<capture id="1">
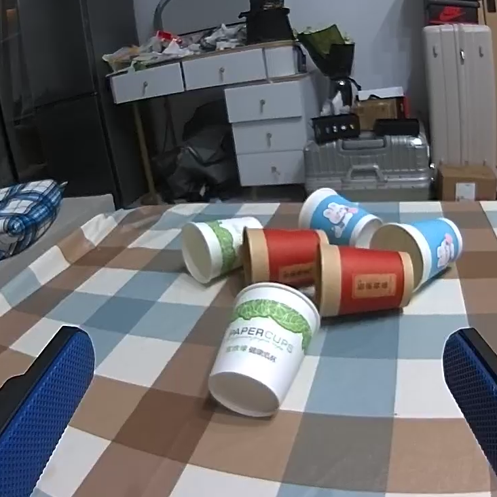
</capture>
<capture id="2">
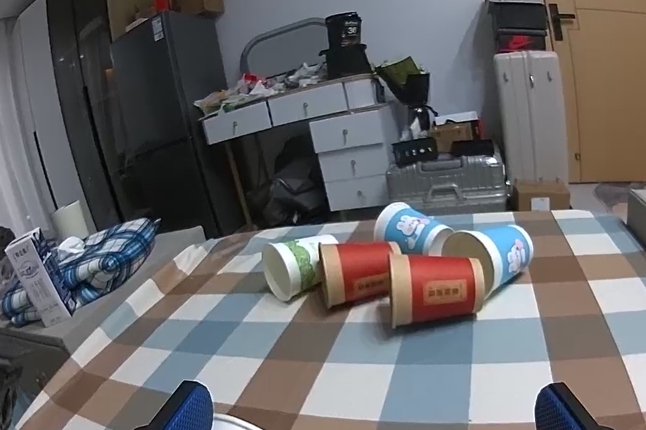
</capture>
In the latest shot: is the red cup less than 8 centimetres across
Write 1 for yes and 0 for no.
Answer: 1
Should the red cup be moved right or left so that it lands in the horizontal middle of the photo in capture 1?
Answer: left
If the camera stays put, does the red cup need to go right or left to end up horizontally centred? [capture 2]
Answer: left
